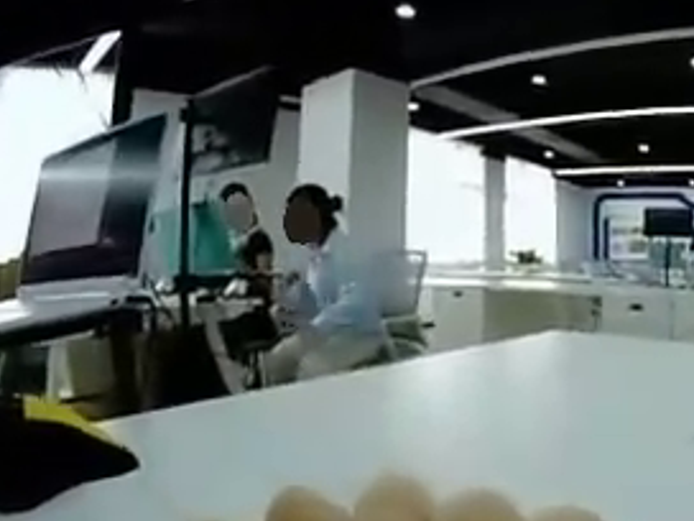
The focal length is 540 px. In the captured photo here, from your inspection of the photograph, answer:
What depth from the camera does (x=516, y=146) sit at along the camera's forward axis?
18.703ft

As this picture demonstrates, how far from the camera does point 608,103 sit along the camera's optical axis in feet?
16.614

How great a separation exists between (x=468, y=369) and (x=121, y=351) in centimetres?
53.5

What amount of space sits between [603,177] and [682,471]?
6.010m

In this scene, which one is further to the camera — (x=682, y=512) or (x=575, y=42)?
(x=575, y=42)

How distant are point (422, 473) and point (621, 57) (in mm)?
4901

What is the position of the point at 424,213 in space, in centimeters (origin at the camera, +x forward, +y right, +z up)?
(572.0, 81.8, 50.9)

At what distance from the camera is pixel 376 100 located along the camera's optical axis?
15.484 ft

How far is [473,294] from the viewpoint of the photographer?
3.368m

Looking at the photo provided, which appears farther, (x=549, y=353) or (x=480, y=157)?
(x=480, y=157)

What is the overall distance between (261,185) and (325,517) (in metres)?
5.415

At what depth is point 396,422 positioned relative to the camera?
0.500 metres

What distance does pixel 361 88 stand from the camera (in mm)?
4581

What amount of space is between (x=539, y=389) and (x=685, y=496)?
1.081 feet

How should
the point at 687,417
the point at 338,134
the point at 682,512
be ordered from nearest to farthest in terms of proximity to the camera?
the point at 682,512, the point at 687,417, the point at 338,134

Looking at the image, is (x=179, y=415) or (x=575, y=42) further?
(x=575, y=42)

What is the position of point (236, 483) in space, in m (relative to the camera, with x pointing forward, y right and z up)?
(0.355, -0.084, -0.153)

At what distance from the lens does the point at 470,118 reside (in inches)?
225.13

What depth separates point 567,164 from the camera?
5.665m

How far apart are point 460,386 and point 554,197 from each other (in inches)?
221.96

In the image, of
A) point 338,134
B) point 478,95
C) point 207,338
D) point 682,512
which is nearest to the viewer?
point 682,512

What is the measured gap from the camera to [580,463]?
360mm

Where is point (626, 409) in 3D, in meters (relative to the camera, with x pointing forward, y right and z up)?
(0.496, 0.292, -0.154)
